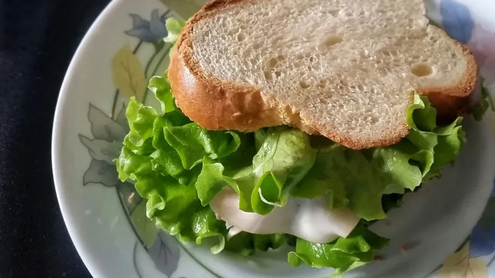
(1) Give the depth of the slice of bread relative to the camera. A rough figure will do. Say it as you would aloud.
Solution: three hundred thirty-three millimetres
